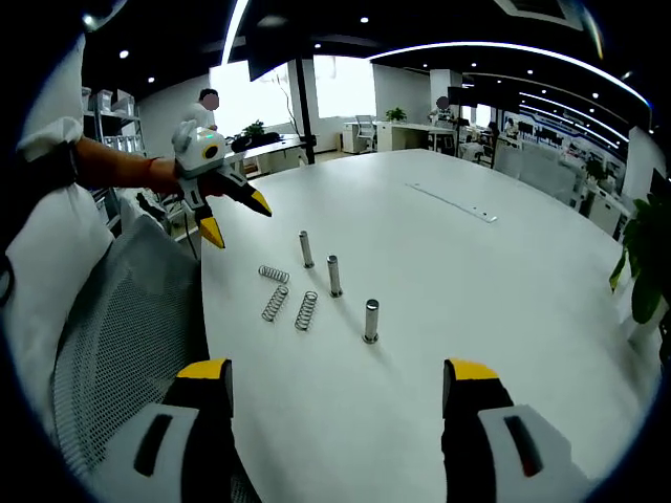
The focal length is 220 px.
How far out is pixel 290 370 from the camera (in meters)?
0.205

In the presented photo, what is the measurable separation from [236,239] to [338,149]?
5.138 m

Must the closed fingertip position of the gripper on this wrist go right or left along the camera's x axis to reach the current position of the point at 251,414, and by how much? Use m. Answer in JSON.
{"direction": "left", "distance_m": 0.089}

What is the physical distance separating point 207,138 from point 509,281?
1.616 feet

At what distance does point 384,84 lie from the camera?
4295 mm

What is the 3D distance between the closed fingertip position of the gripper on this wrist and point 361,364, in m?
0.094

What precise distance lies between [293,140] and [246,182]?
90.9 cm

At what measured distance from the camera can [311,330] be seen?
24.4cm

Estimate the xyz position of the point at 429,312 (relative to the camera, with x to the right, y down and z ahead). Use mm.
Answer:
(110, 65, 250)

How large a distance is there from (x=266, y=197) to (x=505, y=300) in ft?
2.046

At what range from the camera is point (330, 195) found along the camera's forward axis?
0.569 metres

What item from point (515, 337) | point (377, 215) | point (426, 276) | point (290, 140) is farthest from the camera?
point (290, 140)

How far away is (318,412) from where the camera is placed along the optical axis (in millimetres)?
168

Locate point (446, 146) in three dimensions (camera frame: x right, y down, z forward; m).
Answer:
(2.046, -2.183, 3.487)

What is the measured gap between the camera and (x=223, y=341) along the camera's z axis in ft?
0.765

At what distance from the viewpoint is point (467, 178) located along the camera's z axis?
26.32 inches

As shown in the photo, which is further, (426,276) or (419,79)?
(419,79)

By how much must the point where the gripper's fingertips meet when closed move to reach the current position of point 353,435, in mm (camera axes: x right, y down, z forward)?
(9, 90, 22)

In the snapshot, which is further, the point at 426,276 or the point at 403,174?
the point at 403,174

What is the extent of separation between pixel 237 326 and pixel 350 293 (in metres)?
0.154

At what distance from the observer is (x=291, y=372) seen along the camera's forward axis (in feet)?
0.665

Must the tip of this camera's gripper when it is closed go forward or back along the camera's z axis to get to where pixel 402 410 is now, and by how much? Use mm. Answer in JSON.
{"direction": "forward", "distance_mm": 36}

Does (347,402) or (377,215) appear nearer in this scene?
(347,402)

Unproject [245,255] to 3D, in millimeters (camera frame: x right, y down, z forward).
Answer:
(-170, -9, 377)

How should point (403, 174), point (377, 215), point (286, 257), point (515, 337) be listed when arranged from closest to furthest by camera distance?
point (515, 337) < point (286, 257) < point (377, 215) < point (403, 174)

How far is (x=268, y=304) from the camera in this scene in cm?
27.6

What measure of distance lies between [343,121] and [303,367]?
5.467 meters
